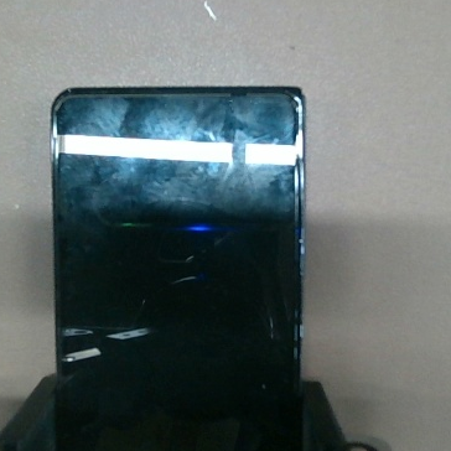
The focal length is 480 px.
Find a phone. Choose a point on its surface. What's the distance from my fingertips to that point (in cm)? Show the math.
Where the fingertips would meet: at (185, 399), depth ≈ 16.4 cm
Phone: at (177, 182), depth ≈ 12.9 cm
Ahead = object depth - fingertip depth = 12.9 - 16.4 = -3.5 cm
Right of the fingertips ≈ 0.0 cm
Down from the fingertips ≈ -7.1 cm
Straight-line distance = √(ahead² + right² + down²) = √((-3.5)² + 0.0² + (-7.1)²) = 7.9 cm
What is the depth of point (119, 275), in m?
0.132
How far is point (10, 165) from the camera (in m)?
0.141
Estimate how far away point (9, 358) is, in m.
0.145
